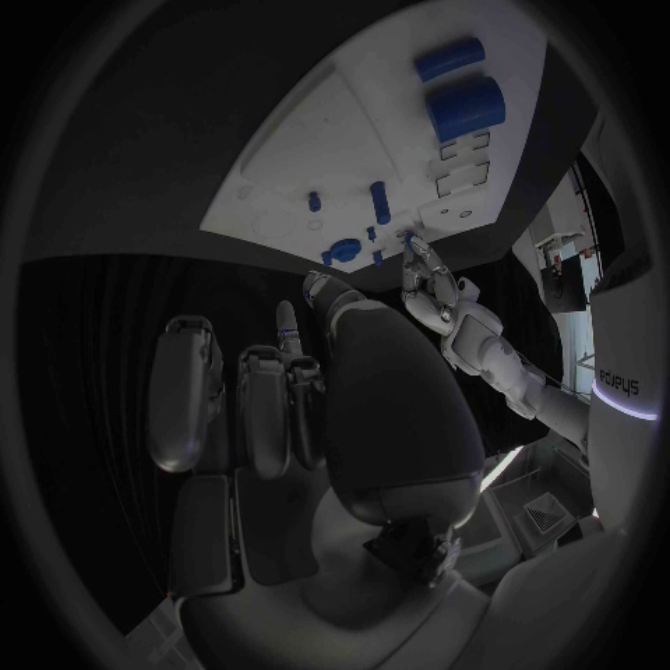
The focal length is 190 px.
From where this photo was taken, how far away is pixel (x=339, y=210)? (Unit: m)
Estimated at 0.244 m.
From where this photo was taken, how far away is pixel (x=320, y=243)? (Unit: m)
Estimated at 0.362 m.
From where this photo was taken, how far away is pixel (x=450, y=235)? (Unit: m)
Estimated at 0.377 m.
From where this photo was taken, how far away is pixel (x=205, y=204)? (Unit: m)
Estimated at 0.188 m.
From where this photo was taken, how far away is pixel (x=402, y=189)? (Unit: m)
Estimated at 0.228 m.
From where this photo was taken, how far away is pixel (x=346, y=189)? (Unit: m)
Estimated at 0.199 m.
